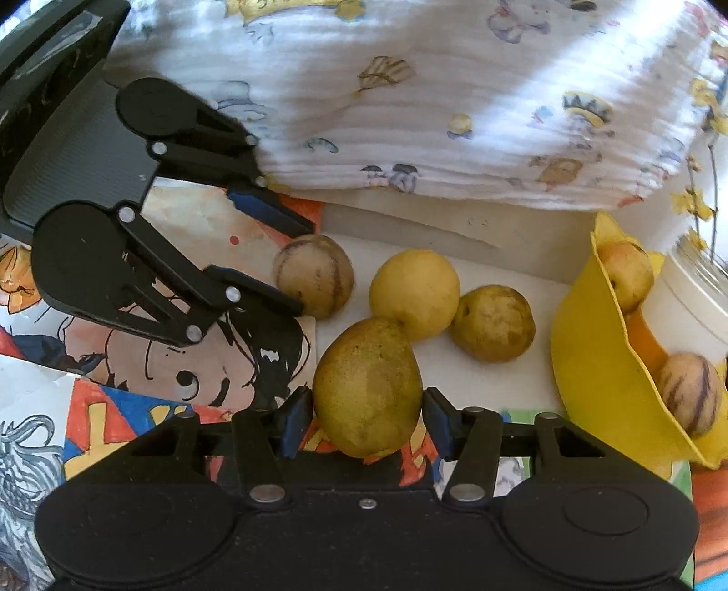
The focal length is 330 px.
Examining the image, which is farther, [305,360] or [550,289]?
[550,289]

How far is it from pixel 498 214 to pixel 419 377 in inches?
6.00

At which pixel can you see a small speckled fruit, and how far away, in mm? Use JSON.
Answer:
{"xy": [494, 323], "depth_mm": 192}

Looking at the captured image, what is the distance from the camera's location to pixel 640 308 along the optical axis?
176mm

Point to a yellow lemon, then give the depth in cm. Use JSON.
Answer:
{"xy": [414, 293], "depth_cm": 18.0}

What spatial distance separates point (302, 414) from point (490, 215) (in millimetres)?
194

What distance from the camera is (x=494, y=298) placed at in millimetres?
195

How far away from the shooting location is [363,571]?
0.04 meters

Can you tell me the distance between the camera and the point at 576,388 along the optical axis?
0.20 m

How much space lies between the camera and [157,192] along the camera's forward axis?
208 mm

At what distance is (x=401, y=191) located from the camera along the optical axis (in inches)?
7.73

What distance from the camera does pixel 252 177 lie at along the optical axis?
16.1 centimetres

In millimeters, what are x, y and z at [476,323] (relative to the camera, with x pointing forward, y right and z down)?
(195, 64, 6)

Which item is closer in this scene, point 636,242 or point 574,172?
point 574,172

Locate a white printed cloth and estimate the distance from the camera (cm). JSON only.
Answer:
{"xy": [455, 114], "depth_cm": 16.2}

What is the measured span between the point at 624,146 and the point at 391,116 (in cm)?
15.4

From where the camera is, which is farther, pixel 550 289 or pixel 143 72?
pixel 550 289

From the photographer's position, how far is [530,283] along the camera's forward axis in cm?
28.4

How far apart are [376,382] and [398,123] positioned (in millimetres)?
136

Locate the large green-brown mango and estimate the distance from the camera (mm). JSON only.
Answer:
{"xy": [369, 387], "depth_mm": 127}

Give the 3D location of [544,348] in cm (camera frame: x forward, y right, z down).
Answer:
(24.4, 14.0, 2.8)
